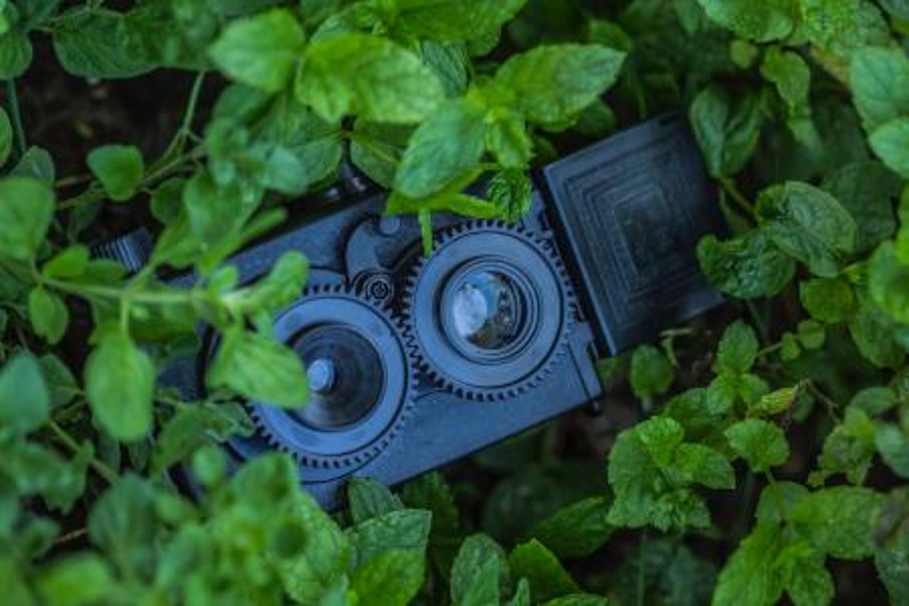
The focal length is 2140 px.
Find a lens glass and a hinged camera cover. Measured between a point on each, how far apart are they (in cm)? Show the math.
Lens glass: at (487, 310), depth ≈ 58.4 cm
Hinged camera cover: at (637, 229), depth ≈ 60.2 cm
Offset in the image plane ≈ 4.8 cm
Depth offset = 60.2 − 58.4 = 1.8 cm
Distance = √(offset in the image plane² + depth offset²) = √(4.8² + 1.8²) = 5.1 cm
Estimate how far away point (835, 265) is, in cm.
57.1
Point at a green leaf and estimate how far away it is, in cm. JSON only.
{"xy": [366, 81], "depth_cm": 50.5}
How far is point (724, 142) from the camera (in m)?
0.622
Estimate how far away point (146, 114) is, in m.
0.670
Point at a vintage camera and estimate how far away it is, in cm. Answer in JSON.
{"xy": [477, 310], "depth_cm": 58.4}
